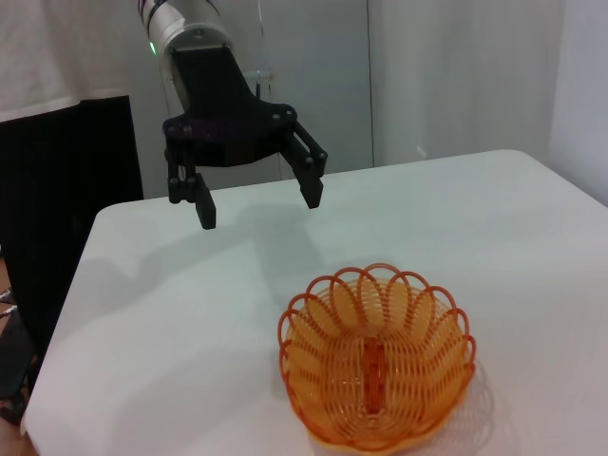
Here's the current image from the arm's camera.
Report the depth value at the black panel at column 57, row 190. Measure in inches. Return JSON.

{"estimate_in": 51.5}

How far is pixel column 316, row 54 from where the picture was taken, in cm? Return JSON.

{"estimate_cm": 224.5}

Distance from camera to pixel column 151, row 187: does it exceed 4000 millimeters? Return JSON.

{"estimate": false}

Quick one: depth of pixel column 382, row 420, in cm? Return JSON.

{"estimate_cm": 40.1}

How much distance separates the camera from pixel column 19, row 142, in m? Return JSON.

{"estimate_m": 1.210}

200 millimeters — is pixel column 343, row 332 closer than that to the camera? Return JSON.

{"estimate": false}

